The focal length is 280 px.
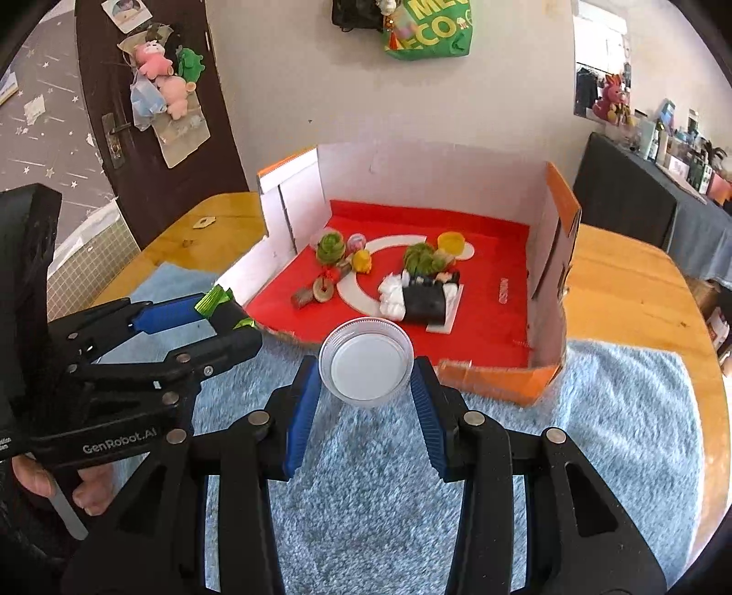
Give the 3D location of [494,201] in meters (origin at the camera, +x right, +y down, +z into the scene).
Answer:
(0.145, -0.100, 0.278)

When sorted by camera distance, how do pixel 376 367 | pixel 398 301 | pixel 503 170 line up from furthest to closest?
pixel 503 170 → pixel 398 301 → pixel 376 367

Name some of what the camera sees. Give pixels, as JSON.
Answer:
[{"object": "open cardboard box", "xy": [540, 366]}, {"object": "round clear lid", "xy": [366, 362]}, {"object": "tabletop", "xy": [641, 293]}]

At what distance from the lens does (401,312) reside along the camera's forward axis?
224mm

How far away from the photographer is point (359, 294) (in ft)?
0.873

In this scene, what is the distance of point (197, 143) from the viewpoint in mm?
1133

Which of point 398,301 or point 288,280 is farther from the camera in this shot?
point 288,280

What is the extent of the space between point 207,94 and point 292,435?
1702mm

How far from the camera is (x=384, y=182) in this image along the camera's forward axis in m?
0.324

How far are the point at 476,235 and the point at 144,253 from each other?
593 millimetres

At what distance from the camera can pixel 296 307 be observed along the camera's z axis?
258mm

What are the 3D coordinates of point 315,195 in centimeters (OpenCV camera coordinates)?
(-6.2, -12.5, 34.9)

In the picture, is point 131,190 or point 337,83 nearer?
point 131,190

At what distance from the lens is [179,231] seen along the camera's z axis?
0.478 meters

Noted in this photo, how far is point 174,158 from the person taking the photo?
3.340ft

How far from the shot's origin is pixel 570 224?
5.68 inches

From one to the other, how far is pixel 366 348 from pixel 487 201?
24.0cm

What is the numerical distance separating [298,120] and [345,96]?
290 mm
